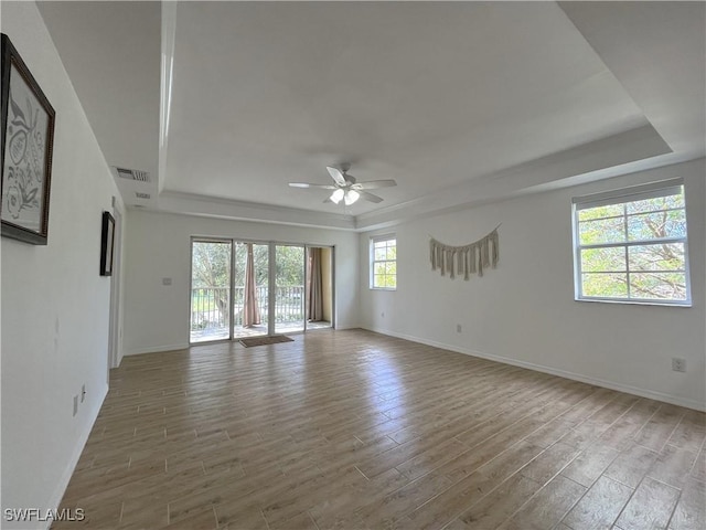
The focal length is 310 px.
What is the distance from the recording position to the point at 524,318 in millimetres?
4258

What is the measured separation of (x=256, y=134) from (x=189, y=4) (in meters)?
1.40

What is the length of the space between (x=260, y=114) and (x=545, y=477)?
3289 millimetres

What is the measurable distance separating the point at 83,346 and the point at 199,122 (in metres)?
1.95

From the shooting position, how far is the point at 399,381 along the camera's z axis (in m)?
3.65

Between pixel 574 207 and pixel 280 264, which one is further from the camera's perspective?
pixel 280 264

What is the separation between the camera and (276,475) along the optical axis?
1941mm

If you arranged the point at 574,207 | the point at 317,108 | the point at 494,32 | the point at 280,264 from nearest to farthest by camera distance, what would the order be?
the point at 494,32
the point at 317,108
the point at 574,207
the point at 280,264

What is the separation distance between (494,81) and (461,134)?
0.82 metres

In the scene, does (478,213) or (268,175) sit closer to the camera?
(268,175)

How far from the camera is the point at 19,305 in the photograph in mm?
1197

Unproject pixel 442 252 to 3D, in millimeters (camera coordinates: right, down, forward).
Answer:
(1567, -221, 5395)

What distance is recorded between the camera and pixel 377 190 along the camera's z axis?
16.0 feet

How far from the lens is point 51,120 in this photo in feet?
4.65

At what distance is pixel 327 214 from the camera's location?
21.6 feet

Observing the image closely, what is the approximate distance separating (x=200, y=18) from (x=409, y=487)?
284cm

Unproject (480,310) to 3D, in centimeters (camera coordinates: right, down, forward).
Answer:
(198, 71, 482)

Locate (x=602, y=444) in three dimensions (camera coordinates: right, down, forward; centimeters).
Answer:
(186, 133, 230)

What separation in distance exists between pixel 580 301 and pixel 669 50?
2853 mm

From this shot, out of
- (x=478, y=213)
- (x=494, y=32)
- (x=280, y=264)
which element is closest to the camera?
(x=494, y=32)

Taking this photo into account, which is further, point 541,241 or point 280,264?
point 280,264

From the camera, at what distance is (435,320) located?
5.55m

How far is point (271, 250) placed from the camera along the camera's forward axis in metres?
6.32
